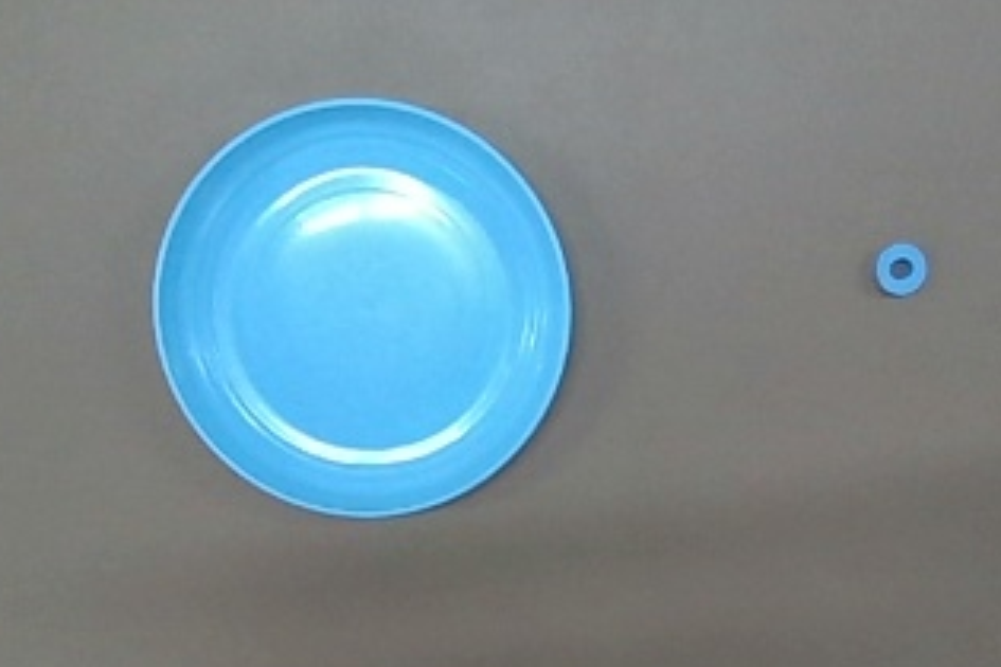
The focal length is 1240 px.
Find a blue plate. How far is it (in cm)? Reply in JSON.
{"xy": [360, 296], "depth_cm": 60.0}
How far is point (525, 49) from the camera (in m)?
0.586
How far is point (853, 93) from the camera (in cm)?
59.0
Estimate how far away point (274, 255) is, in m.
0.596
